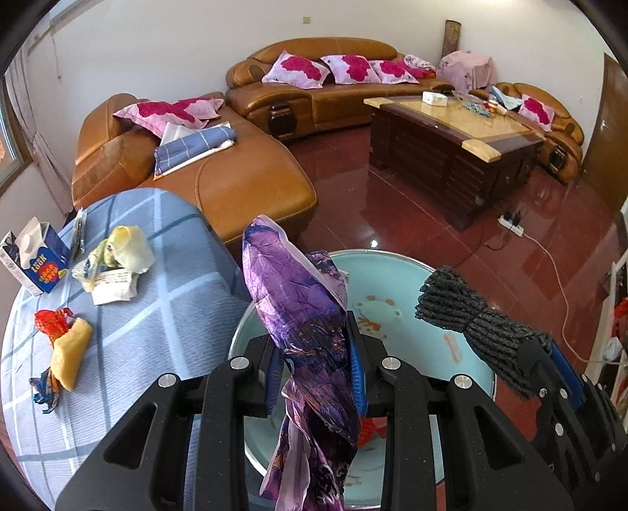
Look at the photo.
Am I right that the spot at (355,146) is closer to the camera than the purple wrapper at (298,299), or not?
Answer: no
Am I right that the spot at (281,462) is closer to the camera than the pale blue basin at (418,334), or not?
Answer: yes
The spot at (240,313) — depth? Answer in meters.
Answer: roughly 0.198 meters
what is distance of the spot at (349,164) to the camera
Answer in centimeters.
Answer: roughly 148.0 centimeters
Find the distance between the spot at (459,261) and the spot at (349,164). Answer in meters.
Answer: roughly 0.923 meters
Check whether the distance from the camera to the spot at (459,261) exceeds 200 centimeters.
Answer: no
